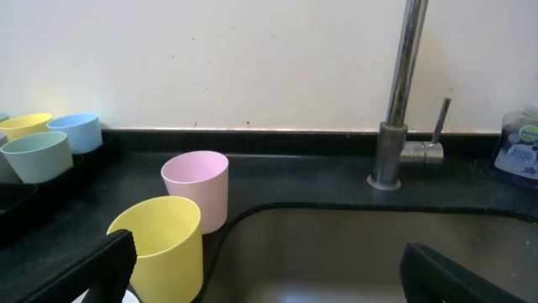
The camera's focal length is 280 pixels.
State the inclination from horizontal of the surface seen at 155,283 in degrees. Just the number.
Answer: 88
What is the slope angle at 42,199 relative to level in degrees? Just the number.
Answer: 88
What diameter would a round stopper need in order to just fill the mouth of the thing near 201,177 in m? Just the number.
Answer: 0.07
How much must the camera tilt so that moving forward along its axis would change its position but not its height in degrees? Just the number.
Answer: 27
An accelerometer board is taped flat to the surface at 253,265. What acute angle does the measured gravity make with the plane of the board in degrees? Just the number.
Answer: 88
